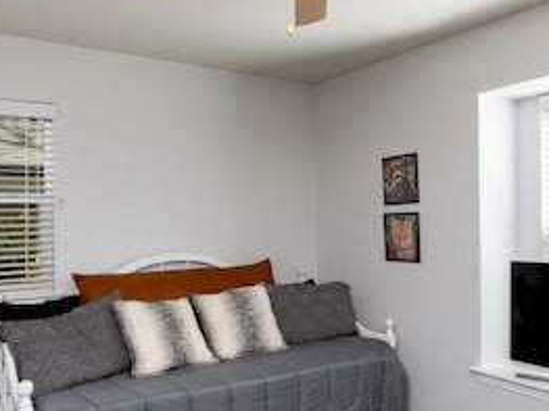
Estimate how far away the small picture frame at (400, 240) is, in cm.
392.4
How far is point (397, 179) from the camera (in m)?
3.924
